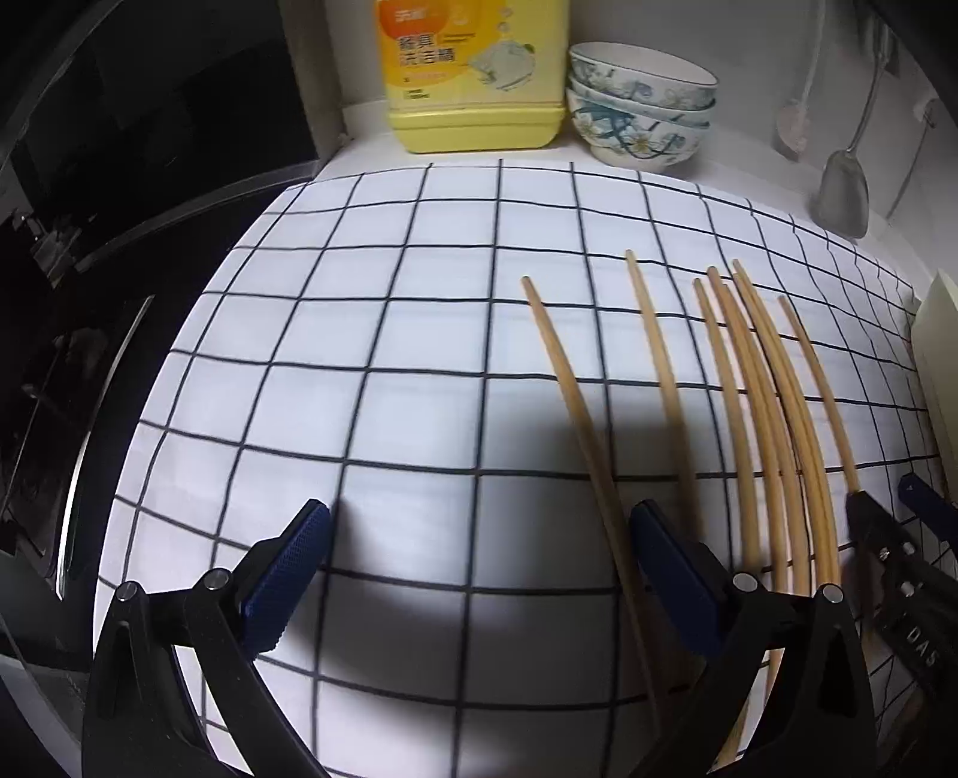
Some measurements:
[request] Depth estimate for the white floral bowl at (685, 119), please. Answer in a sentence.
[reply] That's 7 inches.
